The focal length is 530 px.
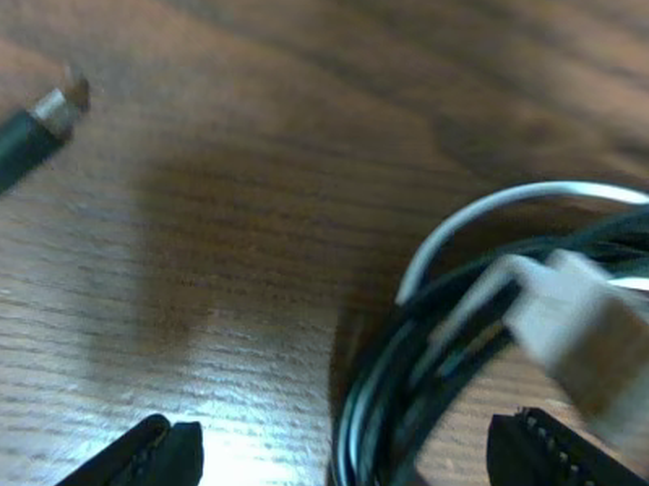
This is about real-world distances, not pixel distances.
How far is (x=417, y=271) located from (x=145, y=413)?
0.229 feet

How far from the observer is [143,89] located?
11.1cm

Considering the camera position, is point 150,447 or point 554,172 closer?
point 150,447

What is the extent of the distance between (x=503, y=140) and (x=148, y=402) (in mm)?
102

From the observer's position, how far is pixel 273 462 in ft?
0.406

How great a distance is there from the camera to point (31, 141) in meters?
0.106

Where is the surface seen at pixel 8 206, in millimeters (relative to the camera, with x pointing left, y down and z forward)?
(64, -7, 109)

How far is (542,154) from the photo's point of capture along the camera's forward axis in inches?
5.00

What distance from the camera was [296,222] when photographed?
11.9 cm

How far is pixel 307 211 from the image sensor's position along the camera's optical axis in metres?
0.119

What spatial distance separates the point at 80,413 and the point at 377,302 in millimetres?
70

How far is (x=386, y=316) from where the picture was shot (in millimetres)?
124

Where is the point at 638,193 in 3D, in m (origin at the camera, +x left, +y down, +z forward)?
(-0.080, -0.013, 0.131)

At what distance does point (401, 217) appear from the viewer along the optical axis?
0.123 meters

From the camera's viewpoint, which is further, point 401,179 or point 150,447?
point 401,179

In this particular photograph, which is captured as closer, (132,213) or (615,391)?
(615,391)

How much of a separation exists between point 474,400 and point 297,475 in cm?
4.7
